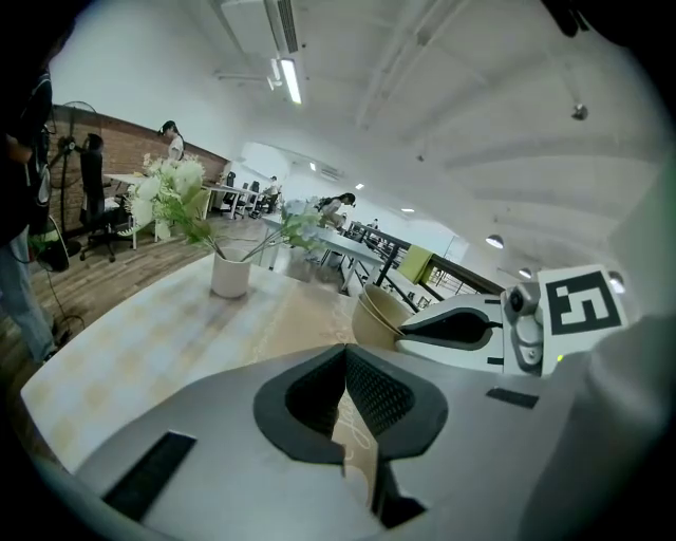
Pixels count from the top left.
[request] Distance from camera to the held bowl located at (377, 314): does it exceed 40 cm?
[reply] No
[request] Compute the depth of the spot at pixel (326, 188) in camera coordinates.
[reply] 455.1 cm
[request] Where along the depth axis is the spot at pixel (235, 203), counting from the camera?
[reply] 343.4 cm
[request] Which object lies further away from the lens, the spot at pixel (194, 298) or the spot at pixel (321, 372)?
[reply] The spot at pixel (194, 298)
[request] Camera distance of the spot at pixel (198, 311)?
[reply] 23.2 cm
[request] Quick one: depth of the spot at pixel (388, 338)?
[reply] 15.4 cm
